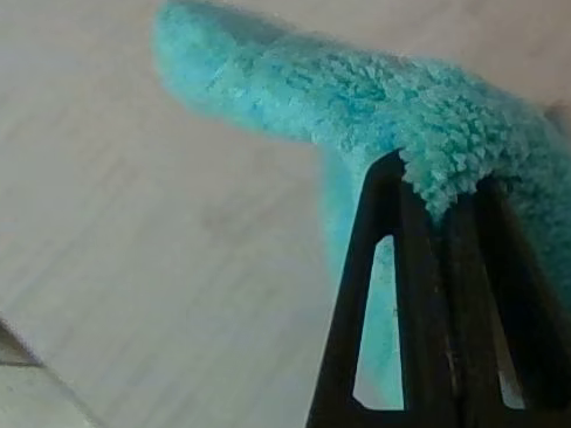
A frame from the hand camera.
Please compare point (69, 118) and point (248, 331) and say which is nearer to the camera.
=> point (248, 331)
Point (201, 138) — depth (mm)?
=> 261 mm
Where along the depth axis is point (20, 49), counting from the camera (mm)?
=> 291 mm
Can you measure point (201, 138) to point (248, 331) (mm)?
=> 71 mm
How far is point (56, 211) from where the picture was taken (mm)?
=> 259 mm
